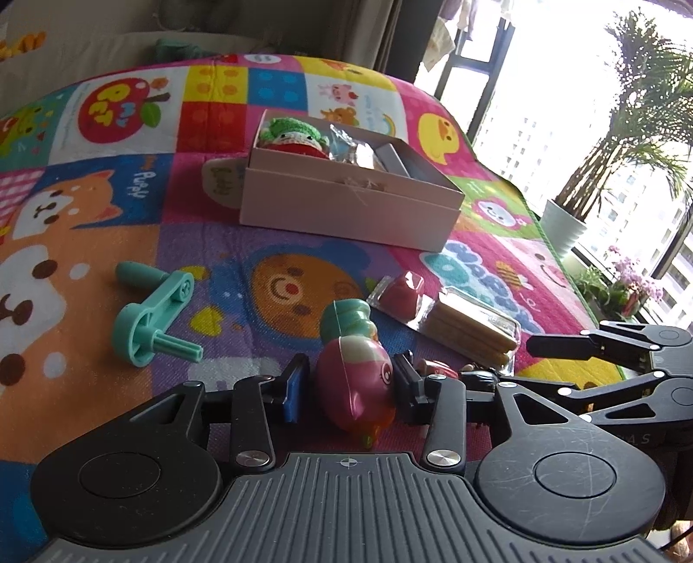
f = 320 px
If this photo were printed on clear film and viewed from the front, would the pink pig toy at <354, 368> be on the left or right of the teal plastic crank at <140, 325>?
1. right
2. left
1
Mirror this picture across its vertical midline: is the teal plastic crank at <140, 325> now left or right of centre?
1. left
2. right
2
